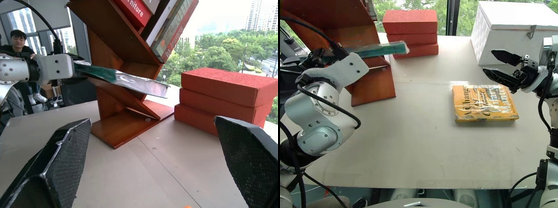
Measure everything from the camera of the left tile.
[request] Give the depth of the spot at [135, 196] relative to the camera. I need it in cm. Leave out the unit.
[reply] 30.8
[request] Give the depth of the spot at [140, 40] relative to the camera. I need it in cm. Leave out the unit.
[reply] 41.8
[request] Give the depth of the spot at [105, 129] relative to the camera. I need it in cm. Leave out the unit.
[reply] 51.8
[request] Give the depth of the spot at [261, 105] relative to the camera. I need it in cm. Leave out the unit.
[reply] 36.3
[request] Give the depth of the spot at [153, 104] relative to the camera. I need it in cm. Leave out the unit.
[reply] 65.6
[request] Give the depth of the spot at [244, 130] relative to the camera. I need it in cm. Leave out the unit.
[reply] 7.4
